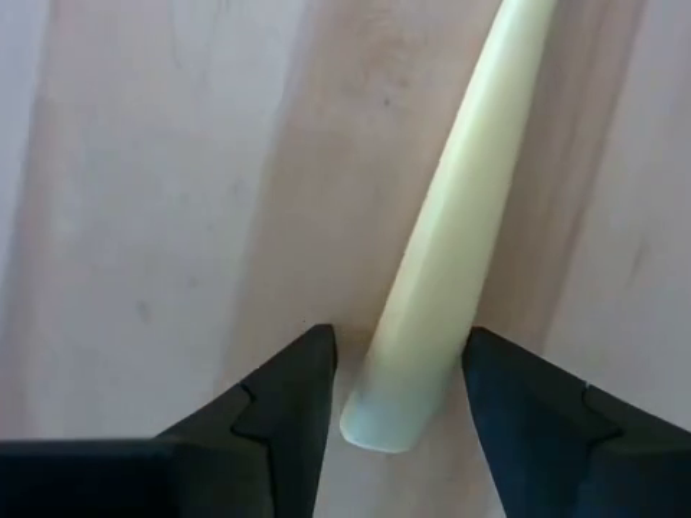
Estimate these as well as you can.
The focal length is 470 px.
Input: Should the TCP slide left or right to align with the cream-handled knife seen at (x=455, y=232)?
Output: Right.
